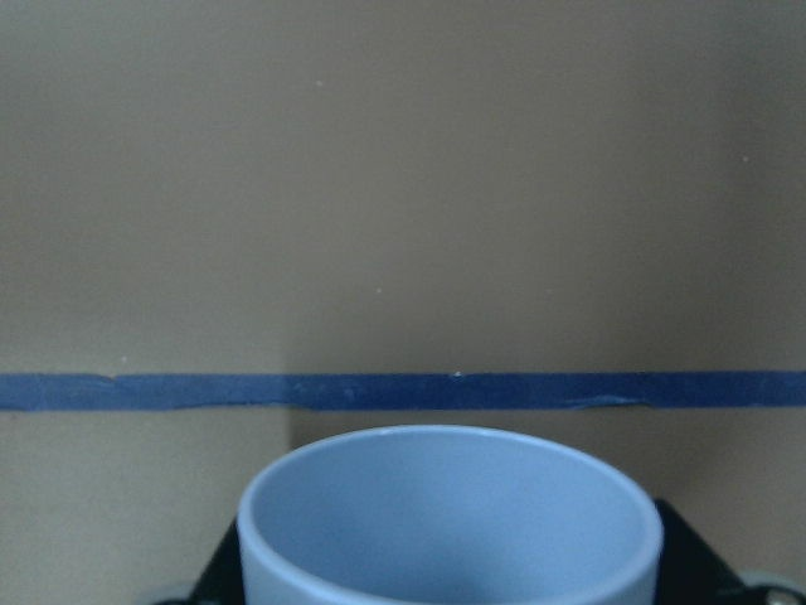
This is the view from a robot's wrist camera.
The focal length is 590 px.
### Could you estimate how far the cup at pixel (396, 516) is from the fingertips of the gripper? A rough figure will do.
0.02 metres.

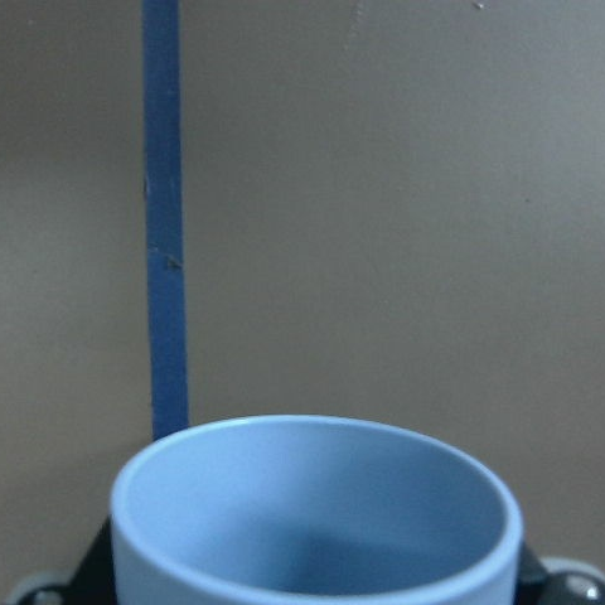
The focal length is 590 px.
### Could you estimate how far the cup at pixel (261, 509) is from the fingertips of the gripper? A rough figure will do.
0.02 metres.

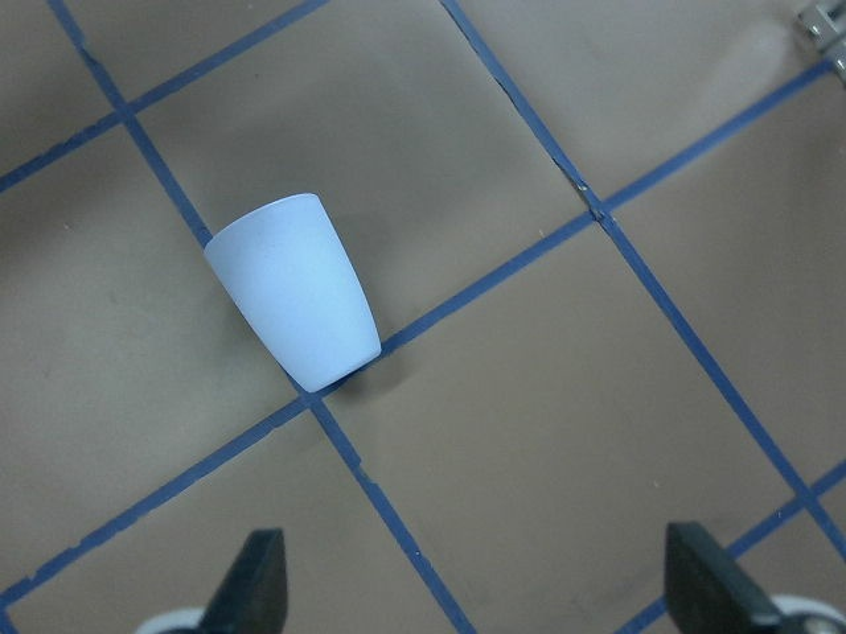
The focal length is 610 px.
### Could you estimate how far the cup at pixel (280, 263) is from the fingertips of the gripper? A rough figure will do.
0.23 metres.

